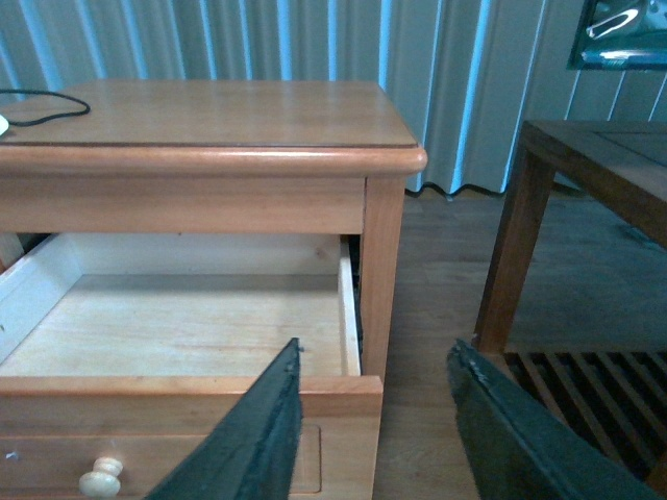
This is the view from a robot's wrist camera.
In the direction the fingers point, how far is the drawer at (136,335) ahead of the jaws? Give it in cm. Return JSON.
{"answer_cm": 26.5}
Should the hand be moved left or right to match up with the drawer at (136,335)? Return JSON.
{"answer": "left"}
